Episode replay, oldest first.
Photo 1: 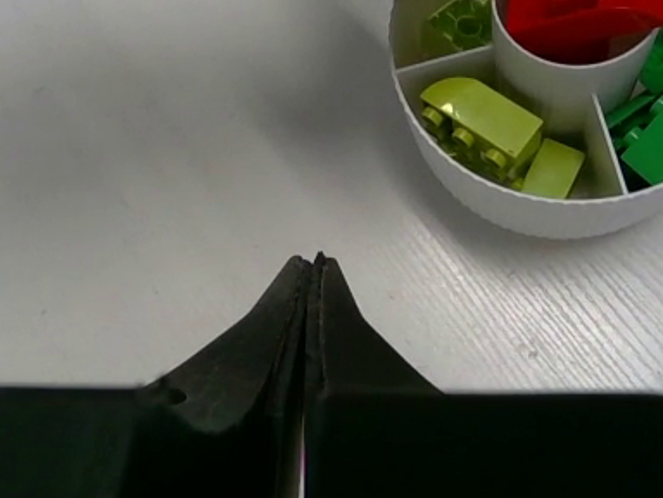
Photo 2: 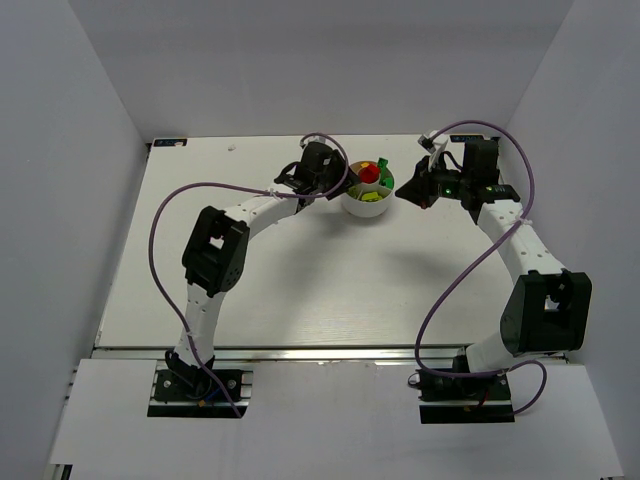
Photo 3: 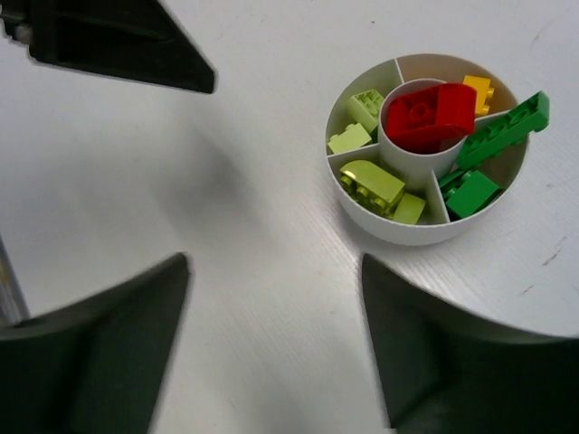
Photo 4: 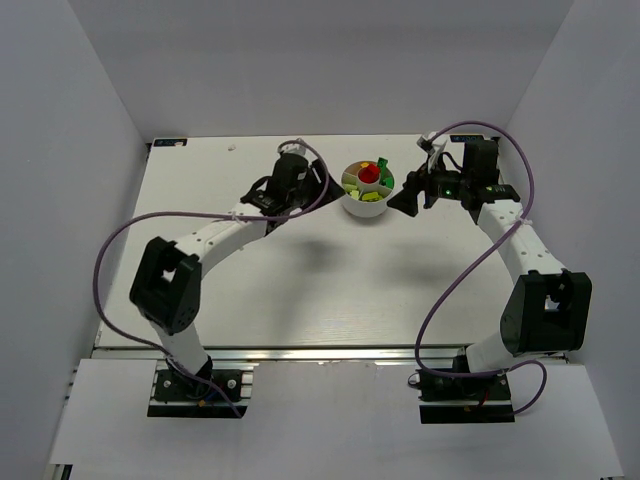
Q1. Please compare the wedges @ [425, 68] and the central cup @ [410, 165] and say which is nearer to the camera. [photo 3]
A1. central cup

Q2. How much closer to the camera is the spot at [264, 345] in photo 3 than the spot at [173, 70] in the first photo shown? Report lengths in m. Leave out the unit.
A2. 0.071

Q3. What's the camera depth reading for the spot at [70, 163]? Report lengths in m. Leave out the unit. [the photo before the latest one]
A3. 0.461

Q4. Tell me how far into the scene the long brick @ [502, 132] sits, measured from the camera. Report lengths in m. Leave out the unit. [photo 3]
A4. 0.241

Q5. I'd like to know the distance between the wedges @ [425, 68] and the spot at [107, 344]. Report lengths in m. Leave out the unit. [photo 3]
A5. 0.308

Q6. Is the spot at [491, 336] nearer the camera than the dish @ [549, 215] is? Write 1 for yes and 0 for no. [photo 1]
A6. 0

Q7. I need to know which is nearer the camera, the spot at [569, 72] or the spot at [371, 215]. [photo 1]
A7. spot at [569, 72]

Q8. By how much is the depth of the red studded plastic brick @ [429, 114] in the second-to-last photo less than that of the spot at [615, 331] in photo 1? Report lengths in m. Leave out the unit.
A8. 0.090

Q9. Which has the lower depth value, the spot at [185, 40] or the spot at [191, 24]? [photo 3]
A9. spot at [185, 40]

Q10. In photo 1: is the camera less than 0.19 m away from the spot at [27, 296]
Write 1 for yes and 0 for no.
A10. 0

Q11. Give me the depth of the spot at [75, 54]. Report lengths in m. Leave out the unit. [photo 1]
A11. 0.432

